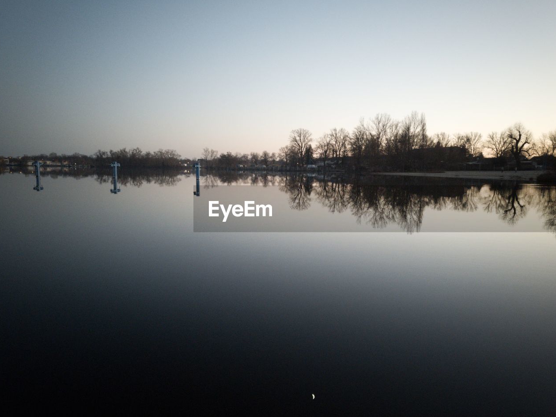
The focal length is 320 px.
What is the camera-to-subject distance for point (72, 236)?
9.49 m

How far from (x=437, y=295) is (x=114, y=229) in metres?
9.56

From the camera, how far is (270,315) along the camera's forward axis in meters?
4.52

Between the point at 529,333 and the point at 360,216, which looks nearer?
the point at 529,333

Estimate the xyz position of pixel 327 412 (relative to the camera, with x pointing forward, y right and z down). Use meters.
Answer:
(2.77, 0.43, 1.75)

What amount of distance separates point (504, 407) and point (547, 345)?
1.63 meters

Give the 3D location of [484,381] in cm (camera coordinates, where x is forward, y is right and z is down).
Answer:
(322, 206, 173)

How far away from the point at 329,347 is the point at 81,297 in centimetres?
392

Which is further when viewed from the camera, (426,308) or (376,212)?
(376,212)

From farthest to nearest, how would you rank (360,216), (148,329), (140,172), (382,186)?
(140,172) > (382,186) > (360,216) > (148,329)

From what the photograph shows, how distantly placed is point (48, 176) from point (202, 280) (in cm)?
5322

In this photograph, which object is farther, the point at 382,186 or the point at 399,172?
the point at 399,172

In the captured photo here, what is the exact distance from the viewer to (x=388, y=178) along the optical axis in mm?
51136

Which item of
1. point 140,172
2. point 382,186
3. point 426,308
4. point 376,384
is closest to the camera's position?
point 376,384

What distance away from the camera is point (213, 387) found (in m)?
3.05

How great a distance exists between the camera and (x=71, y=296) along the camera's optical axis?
200 inches

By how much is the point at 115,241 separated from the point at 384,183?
3380 centimetres

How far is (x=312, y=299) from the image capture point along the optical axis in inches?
203

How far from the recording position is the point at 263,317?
14.6ft

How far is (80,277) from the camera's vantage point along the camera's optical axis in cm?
600

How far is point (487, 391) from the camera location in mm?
3078

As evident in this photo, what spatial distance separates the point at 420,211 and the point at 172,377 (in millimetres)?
14604

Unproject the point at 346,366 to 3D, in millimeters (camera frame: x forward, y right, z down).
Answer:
(3398, 726, 1659)
